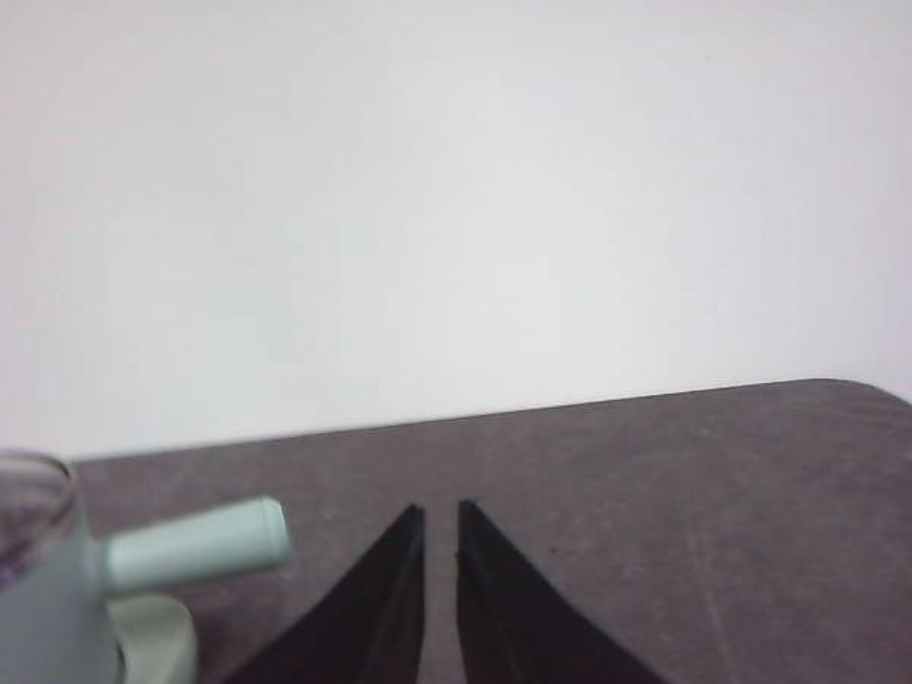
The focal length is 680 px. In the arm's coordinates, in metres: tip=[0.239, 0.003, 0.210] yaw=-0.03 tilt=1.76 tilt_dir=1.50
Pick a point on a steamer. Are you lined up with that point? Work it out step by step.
Steamer: pixel (15, 616)
Where the gripper would land if lowered straight down: below the image
Offset right in the image ≈ -0.165 m
Offset up in the image ≈ 0.114 m
Image right, in the arm's axes = (cos(yaw), sin(yaw)) = (cos(-0.03), sin(-0.03)) = (1.000, -0.030)
Image up, in the arm's axes = (-sin(yaw), cos(yaw)) = (0.030, 1.000)
Move = offset right × image right + offset up × image up = -0.165 × (1.000, -0.030) + 0.114 × (0.030, 1.000) = (-0.162, 0.119) m
New position = tip + move = (0.239, 0.003) + (-0.162, 0.119) = (0.077, 0.122) m
Length of the move = √((-0.162)² + 0.119²) = 0.201 m
Lined up (within 0.02 m)? 0.201 ≥ 0.02, so no
